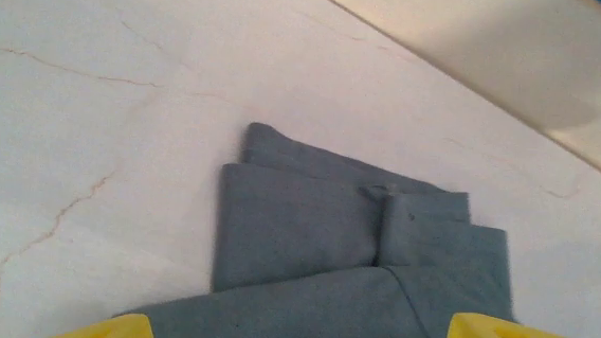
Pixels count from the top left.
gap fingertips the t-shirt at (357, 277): 192 millimeters
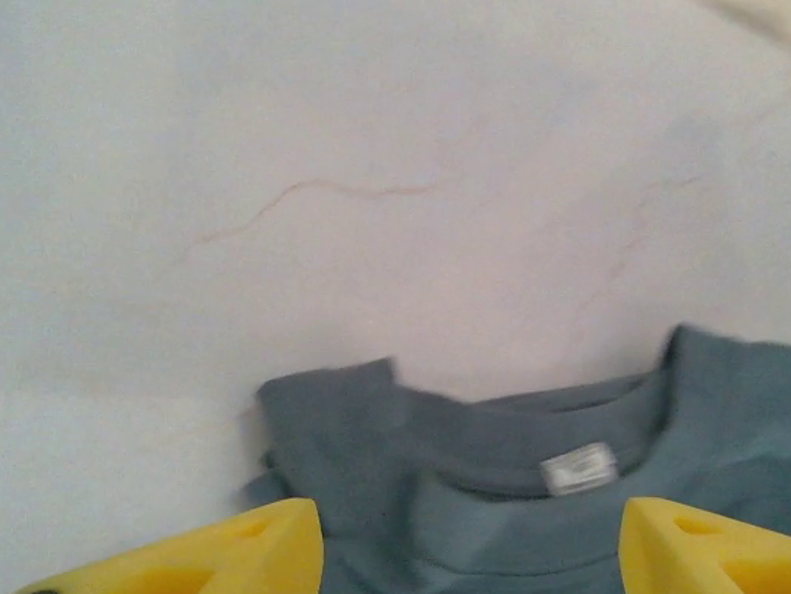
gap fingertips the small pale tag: 141 millimeters
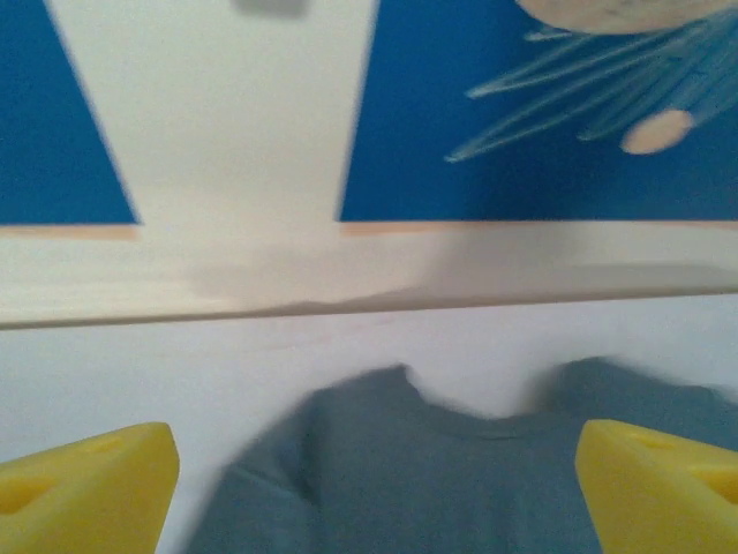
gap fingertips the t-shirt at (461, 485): 252 millimeters
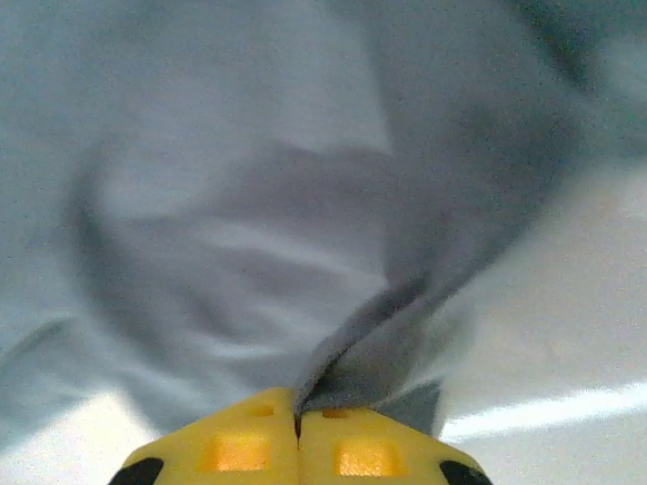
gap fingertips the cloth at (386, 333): 35 millimeters
